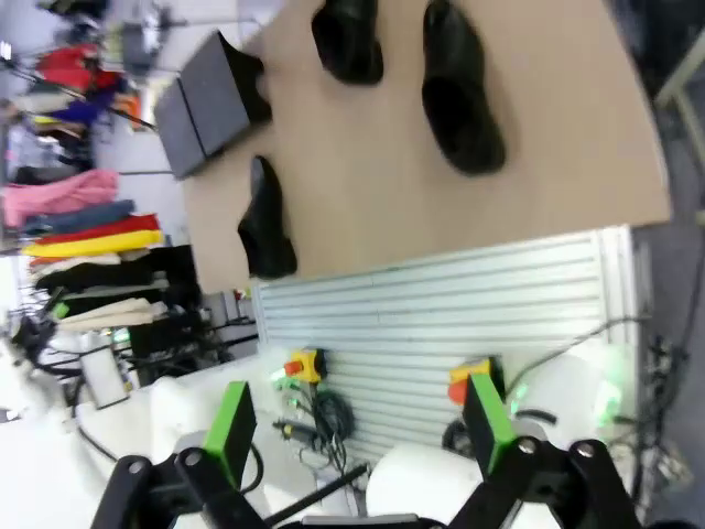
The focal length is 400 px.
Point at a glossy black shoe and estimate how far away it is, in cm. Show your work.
Position in the image: (260, 230)
Endpoints: (240, 223), (282, 214)
Span in pixels = sqrt((282 - 240)**2 + (223 - 214)**2) = 43 px
Real span ~ 9.1 cm
Distance from the camera = focal length * real span / span in pixels = 400 * 9.1 / 43 = 84.7 cm
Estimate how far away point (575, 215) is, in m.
0.440
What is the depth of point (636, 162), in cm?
37.2
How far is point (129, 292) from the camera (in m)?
1.912
